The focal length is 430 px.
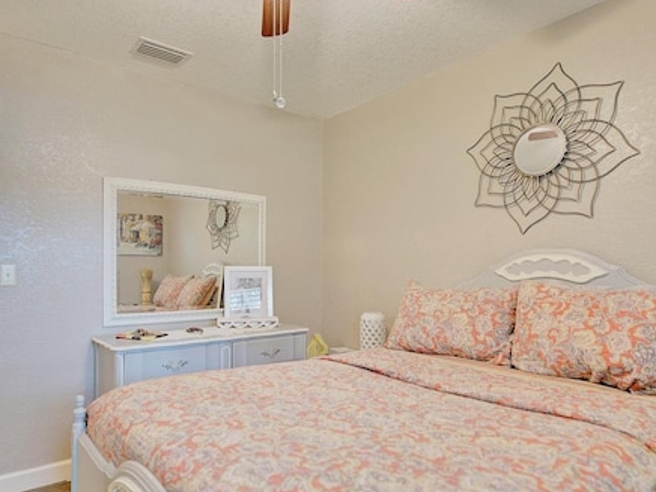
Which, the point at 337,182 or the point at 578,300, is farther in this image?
the point at 337,182

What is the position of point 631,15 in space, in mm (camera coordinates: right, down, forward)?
(1332, -1010, 2066)

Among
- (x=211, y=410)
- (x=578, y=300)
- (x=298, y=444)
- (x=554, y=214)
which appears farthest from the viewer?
(x=554, y=214)

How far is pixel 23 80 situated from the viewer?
2.28 metres

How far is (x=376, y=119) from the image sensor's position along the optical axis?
3.19 meters

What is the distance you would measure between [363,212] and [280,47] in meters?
1.29

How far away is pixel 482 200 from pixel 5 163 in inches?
102

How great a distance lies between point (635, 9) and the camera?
2055mm

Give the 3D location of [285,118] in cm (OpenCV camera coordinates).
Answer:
(-34, -97, 338)

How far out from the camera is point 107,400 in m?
1.41

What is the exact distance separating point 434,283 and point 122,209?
1965mm

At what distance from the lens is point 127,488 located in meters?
0.97

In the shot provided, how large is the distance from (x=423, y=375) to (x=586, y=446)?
2.29 feet

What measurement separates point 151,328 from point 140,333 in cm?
22

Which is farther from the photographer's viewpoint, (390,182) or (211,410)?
(390,182)

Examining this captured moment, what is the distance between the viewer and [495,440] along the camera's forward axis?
1051mm

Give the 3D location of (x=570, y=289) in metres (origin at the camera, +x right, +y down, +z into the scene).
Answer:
(1.04, 0.19, 1.93)

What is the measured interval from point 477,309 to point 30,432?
7.91 ft

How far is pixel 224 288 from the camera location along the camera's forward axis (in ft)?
9.58

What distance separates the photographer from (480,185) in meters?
2.56

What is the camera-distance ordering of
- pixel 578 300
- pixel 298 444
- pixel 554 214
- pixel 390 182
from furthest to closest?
pixel 390 182 → pixel 554 214 → pixel 578 300 → pixel 298 444

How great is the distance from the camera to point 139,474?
0.97 meters

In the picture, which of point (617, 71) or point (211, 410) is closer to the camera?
point (211, 410)
